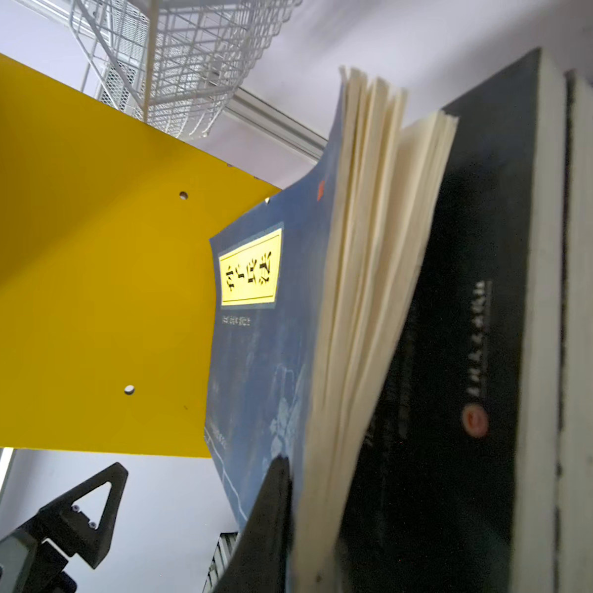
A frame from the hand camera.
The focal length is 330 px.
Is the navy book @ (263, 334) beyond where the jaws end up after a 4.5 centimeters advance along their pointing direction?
Yes.
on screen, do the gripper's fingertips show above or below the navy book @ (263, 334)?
Below.
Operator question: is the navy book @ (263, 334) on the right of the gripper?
No.
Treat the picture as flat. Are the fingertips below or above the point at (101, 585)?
Above.
